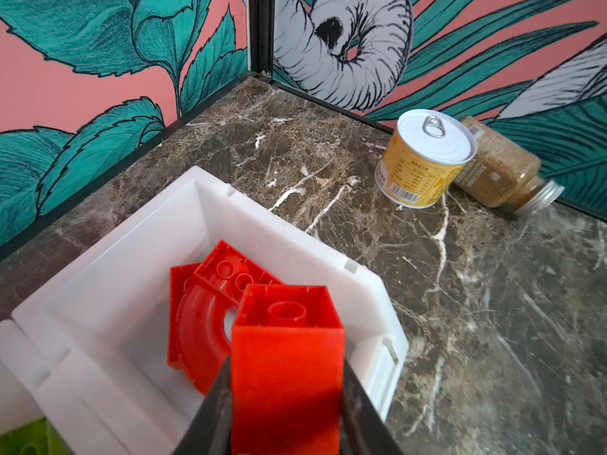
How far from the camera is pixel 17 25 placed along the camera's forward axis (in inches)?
7.15

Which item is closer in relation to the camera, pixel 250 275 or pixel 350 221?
pixel 250 275

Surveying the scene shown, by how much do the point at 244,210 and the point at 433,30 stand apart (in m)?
0.343

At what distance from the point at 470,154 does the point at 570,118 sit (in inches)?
7.61

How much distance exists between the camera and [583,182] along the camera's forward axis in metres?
0.372

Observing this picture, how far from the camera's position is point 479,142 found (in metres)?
0.278

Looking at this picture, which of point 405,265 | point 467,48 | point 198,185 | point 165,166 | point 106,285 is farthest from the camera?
point 467,48

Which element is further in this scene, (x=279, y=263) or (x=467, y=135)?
(x=467, y=135)

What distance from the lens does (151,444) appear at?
0.097 m

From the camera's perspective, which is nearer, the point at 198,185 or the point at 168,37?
the point at 198,185

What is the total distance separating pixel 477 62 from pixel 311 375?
16.10 inches

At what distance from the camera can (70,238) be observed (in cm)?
21.7

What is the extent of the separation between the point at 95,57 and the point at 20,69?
6.2cm

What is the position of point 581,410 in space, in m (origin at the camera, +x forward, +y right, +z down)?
(0.203, 0.198, 0.123)

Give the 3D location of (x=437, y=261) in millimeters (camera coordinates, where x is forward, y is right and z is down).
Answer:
(256, 126, 30)

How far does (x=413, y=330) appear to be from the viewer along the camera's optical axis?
0.218 metres

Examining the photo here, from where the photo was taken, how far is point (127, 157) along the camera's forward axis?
0.984 ft

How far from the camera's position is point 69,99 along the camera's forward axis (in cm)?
23.1

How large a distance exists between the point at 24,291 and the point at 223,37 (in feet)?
1.233

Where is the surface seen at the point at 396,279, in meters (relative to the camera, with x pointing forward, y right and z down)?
(0.240, 0.082, 0.044)

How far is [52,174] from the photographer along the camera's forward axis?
243 mm

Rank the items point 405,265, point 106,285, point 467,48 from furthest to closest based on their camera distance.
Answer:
point 467,48 → point 405,265 → point 106,285

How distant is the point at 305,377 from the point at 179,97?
0.386 metres
